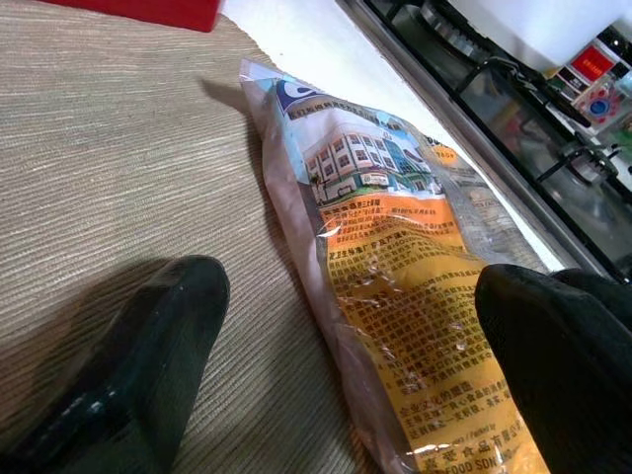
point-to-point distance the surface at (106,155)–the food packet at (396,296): 3.7 inches
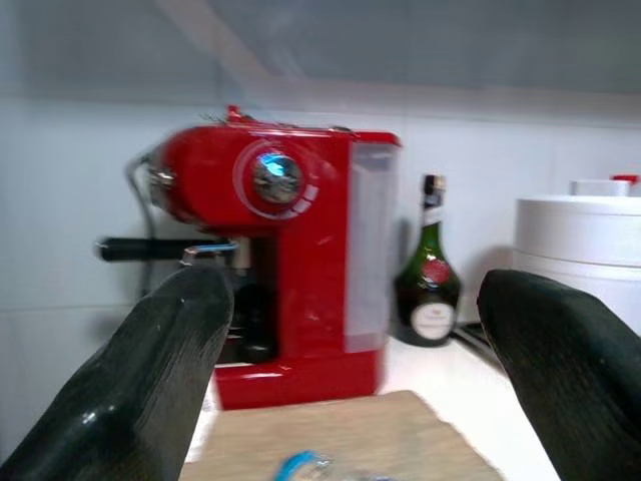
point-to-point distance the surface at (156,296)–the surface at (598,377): 2.9 inches
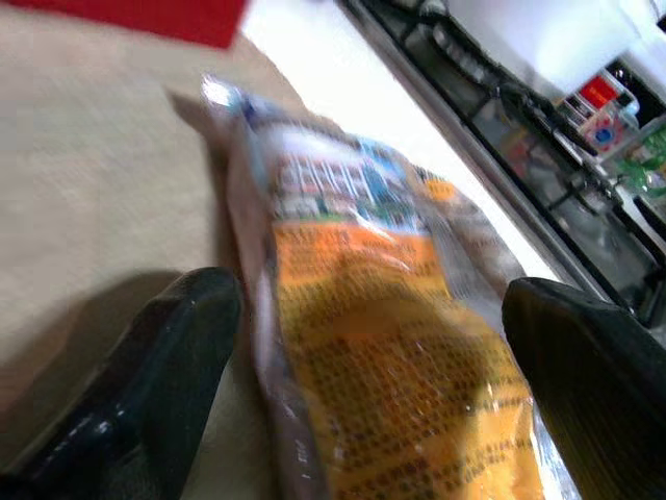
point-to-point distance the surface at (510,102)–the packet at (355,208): 15.0 inches
